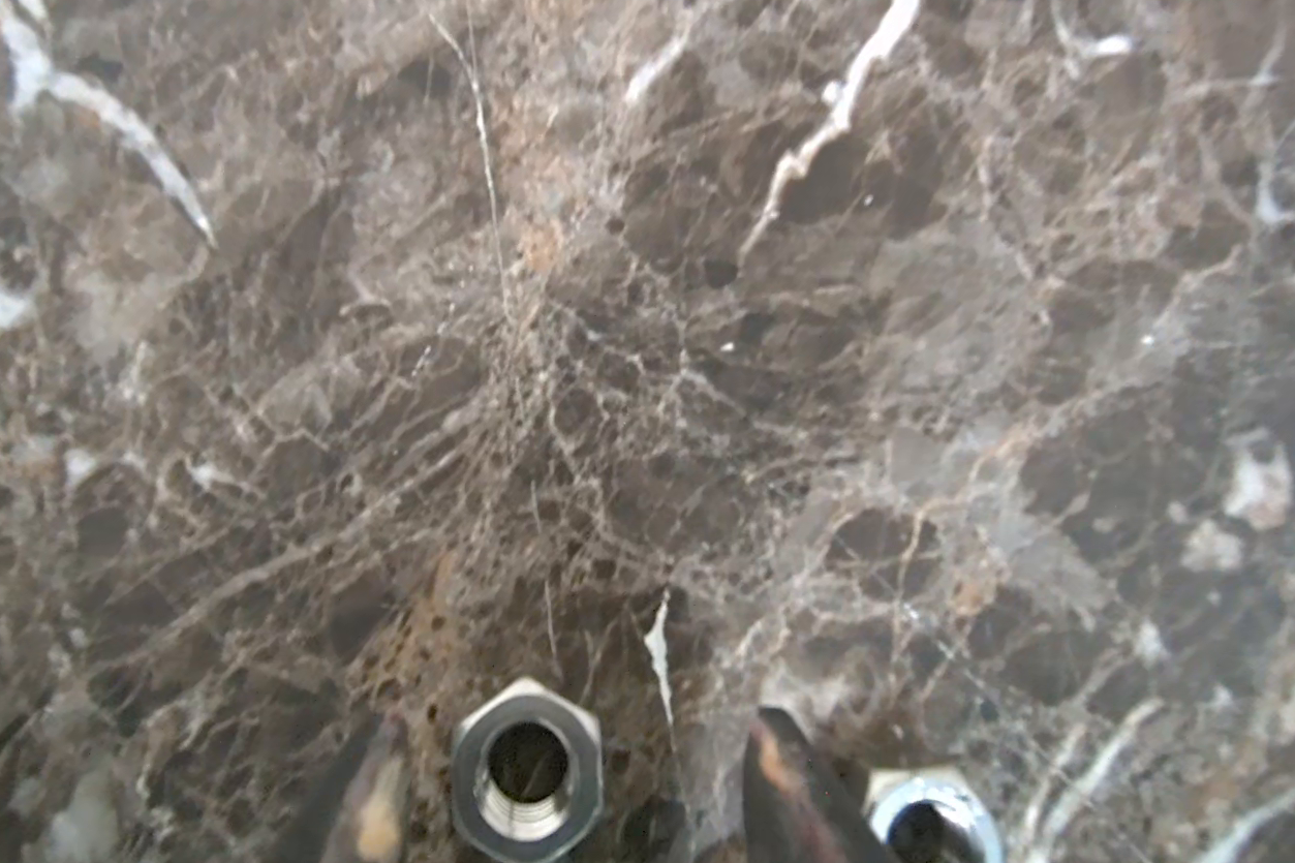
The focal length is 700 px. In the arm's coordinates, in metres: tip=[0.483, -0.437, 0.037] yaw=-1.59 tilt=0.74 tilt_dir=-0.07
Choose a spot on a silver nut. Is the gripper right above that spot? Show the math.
Silver nut: pixel (525, 741)
Where the gripper would land: (574, 728)
Offset right in the image ≈ -0.008 m
Offset up in the image ≈ -0.003 m
Image right, in the arm's axes = (cos(yaw), sin(yaw)) = (cos(-1.59), sin(-1.59)) = (-0.019, -1.000)
Image up, in the arm's axes = (-sin(yaw), cos(yaw)) = (1.000, -0.019)
Move = offset right × image right + offset up × image up = -0.008 × (-0.019, -1.000) + (-0.003) × (1.000, -0.019) = (-0.003, 0.008) m
Goal = tip + move = (0.483, -0.437) + (-0.003, 0.008) = (0.480, -0.429) m
Length of the move = √((-0.003)² + 0.008²) = 0.009 m
Lined up (within 0.02 m)? 0.009 < 0.02, so yes
